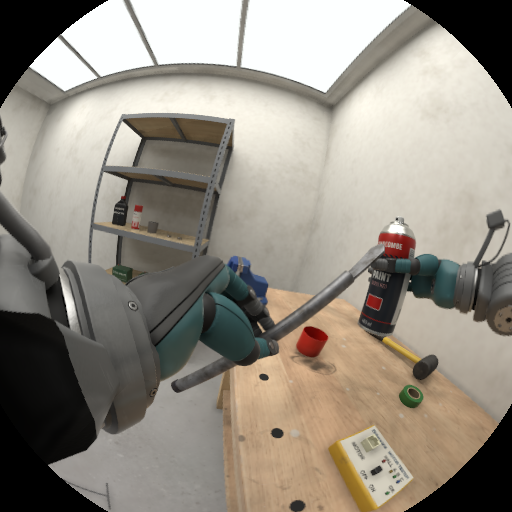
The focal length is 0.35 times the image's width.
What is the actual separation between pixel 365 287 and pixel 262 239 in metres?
0.96

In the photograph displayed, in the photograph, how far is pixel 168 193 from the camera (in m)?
1.35

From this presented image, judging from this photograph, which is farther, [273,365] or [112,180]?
[112,180]

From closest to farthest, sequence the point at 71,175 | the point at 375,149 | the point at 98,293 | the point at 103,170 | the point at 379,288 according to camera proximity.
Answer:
1. the point at 98,293
2. the point at 379,288
3. the point at 375,149
4. the point at 103,170
5. the point at 71,175

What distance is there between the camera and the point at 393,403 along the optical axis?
0.19 metres

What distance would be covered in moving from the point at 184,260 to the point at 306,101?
79.76 inches

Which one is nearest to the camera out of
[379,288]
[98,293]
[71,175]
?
[98,293]

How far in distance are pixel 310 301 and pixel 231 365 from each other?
10.5 centimetres

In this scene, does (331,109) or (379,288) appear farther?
(331,109)

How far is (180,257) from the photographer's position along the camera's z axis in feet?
4.83

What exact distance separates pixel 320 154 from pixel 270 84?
0.95 meters

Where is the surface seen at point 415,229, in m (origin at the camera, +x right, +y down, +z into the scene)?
(0.647, -0.107, 0.513)

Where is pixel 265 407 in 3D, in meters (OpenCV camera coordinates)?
(0.015, 0.233, 0.204)

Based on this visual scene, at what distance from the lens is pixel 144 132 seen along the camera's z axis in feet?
3.59

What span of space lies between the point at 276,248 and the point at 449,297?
145.0 cm

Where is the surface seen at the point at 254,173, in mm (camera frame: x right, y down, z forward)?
(-13, -708, 1418)

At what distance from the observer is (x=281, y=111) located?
132.0 cm

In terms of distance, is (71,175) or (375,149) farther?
(71,175)

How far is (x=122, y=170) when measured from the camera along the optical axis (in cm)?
85.9

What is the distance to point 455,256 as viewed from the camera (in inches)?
12.51

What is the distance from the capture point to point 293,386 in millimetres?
259

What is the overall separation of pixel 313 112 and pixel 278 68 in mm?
592

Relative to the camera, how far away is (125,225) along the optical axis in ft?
3.73
